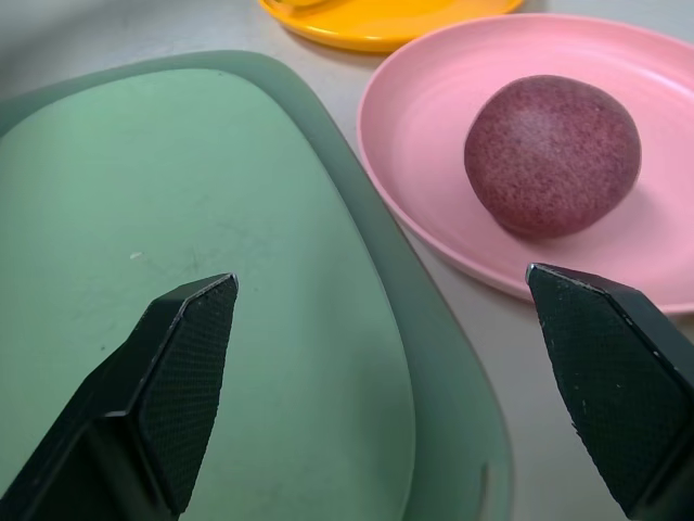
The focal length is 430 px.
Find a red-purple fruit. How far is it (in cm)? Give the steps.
Position in the image: (553, 145)
Endpoints: (492, 213), (609, 96)
Apparent span = √((609 − 492)² + (213 − 96)²) = 165 px
Physical span ≈ 5.8 cm
Depth = focal length × physical span ÷ apparent span = 430 × 5.8 ÷ 165 = 15.1 cm
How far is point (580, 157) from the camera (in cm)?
14.7
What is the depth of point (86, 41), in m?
0.32
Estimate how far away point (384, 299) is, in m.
0.17
